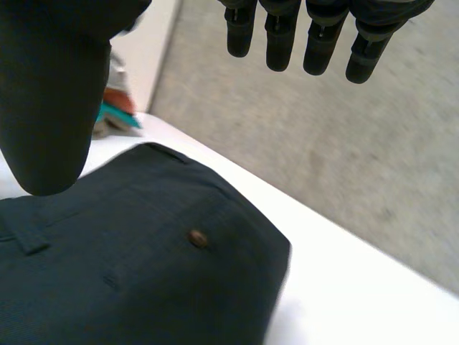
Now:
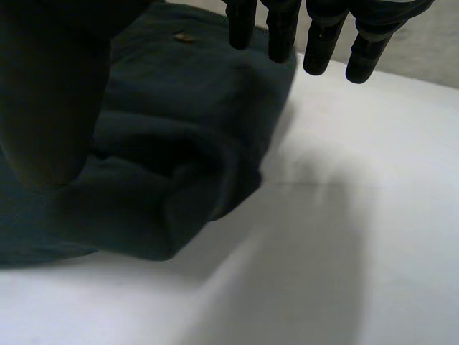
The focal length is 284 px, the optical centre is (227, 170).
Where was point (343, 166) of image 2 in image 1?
out of view
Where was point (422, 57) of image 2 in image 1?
[404, 242]
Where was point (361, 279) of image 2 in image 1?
out of view
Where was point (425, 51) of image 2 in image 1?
[408, 238]
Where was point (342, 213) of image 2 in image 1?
out of view
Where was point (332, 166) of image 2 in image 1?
out of view
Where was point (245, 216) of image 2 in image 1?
out of view
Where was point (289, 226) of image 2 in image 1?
out of view
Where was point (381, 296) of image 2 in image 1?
out of view
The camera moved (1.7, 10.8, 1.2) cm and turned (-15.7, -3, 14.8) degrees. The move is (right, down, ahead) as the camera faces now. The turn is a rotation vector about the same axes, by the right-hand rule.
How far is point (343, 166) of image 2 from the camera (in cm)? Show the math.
Match in image 1: out of view, so can't triangulate
Depth by eye ≈ 22.5 cm
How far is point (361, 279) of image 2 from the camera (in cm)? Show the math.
Match in image 1: out of view, so can't triangulate
Depth by eye ≈ 13.7 cm
